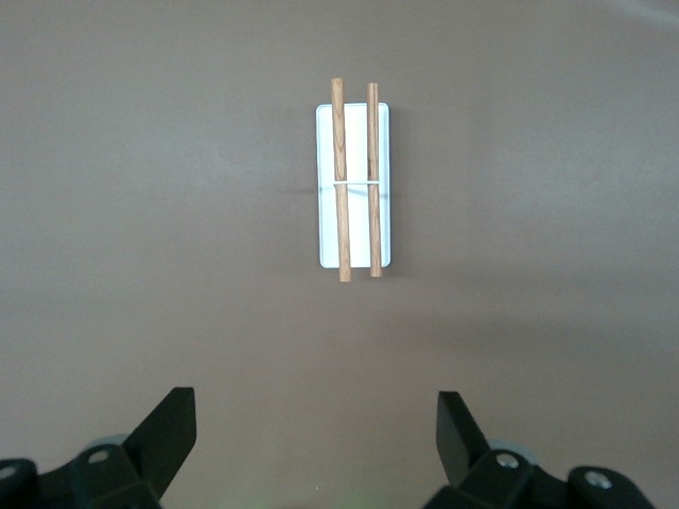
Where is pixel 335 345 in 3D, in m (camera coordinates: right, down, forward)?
(-0.011, 0.135, 0.646)

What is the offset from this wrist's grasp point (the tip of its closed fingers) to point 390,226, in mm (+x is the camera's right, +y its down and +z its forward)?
(83, -112, 458)

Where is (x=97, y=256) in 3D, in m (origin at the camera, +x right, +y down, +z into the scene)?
(-0.386, -0.005, 0.641)

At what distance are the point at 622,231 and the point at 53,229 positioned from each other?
0.873 metres

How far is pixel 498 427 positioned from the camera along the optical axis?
0.651 meters

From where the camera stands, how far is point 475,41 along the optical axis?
591 millimetres

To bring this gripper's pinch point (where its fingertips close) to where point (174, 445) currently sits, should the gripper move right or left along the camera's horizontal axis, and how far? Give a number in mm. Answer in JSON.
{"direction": "left", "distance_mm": 46}

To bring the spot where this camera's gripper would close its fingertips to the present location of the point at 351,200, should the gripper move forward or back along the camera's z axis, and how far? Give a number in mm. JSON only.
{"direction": "forward", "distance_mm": 404}

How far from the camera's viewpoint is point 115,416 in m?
0.670

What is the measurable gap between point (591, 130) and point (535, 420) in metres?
0.451

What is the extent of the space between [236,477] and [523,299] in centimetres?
54.6

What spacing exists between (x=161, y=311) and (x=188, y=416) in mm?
551

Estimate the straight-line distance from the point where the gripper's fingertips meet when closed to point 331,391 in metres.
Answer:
0.512

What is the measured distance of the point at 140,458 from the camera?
0.115 m

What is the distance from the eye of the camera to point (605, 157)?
1.974 feet

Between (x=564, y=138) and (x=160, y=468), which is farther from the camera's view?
(x=564, y=138)

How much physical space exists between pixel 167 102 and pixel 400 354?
52.4cm

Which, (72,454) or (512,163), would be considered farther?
(72,454)

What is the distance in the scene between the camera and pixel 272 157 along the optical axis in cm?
61.8

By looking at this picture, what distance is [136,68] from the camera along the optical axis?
1.993 feet

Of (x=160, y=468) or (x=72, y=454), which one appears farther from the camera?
(x=72, y=454)

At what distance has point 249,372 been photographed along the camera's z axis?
65.5 centimetres

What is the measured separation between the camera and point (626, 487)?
98 mm

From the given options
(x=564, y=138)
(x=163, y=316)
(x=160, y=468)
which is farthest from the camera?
(x=163, y=316)

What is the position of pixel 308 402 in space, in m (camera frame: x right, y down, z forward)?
(-0.055, 0.230, 0.657)

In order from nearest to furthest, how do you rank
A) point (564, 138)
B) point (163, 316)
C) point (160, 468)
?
1. point (160, 468)
2. point (564, 138)
3. point (163, 316)

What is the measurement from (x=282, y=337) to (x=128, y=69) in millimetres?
466
